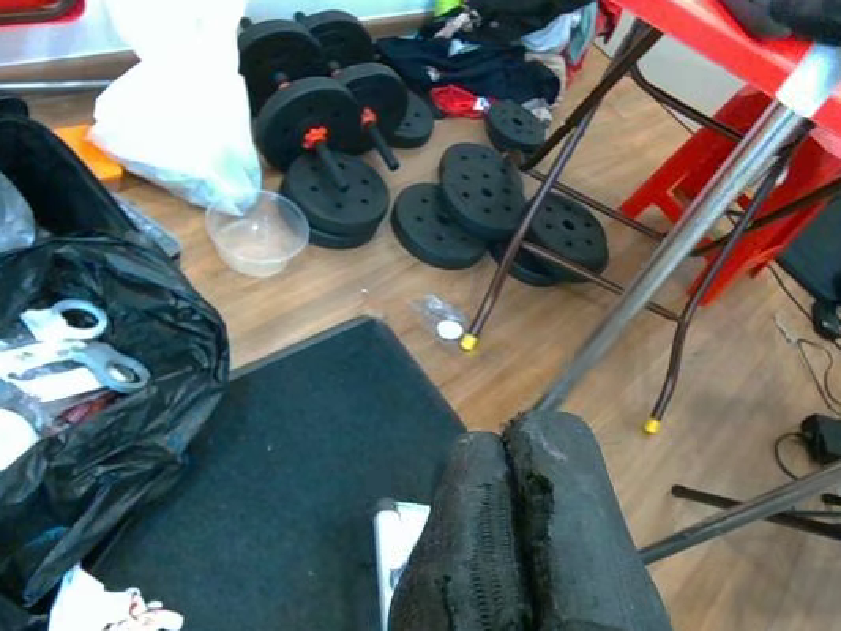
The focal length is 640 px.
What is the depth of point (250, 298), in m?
1.00
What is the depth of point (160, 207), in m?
1.02
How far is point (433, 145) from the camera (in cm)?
141.1
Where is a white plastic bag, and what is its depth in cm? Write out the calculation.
Position in the image: (174, 115)
Edges: (108, 89), (245, 89)
Apparent size = 245 - 108 = 137 px
Physical size ≈ 19.8 cm
Distance from the camera = focal length * physical size / apparent size = 640 * 19.8 / 137 = 92.5 cm
